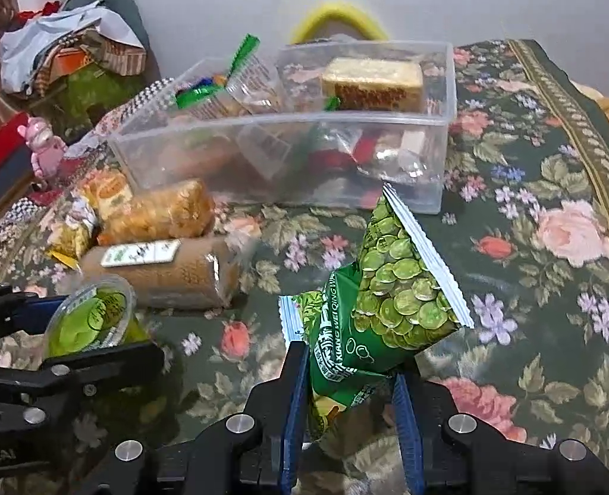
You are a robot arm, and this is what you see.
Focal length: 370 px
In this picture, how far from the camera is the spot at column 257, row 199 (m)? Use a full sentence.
The range from the camera to the spot at column 257, row 199 is 0.264m.
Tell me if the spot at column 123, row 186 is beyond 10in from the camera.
Yes.
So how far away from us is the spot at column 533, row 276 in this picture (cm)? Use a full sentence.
From the lens, the spot at column 533, row 276 is about 16.5cm away.
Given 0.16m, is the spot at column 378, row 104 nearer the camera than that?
No.
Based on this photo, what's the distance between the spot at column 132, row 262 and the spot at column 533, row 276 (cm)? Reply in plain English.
Straight-line distance, the spot at column 132, row 262 to the spot at column 533, row 276: 22.1cm.
